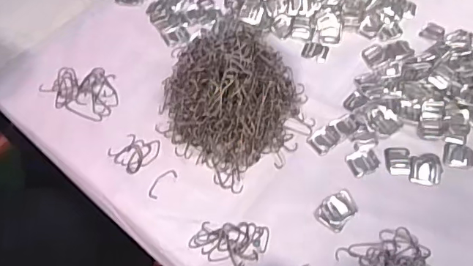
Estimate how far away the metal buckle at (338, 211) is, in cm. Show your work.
Opposite edges: (349, 193), (321, 224)
Physical size ≈ 4.7 cm
Size in the image = √((349 - 321)² + (224 - 193)²) = 42 px
Focal length ≈ 470 px
Depth = focal length · physical size / size in the image = 470 · 4.7 / 42 = 52.6 cm
